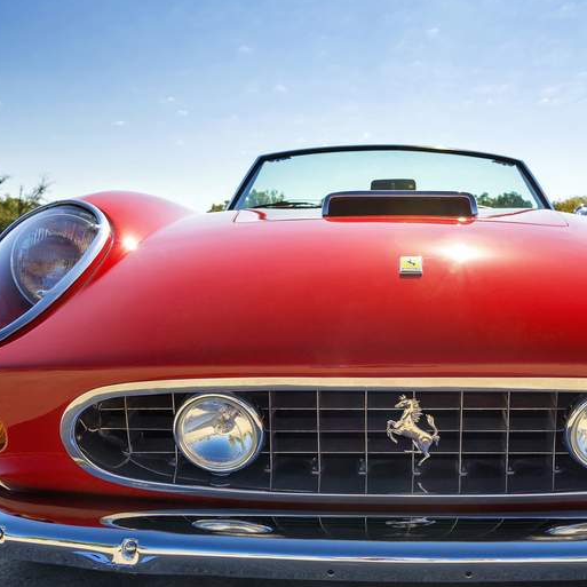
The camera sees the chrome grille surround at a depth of 124 cm.
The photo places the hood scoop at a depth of 166 cm.
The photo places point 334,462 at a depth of 127 cm.
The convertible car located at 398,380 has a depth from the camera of 114 cm.
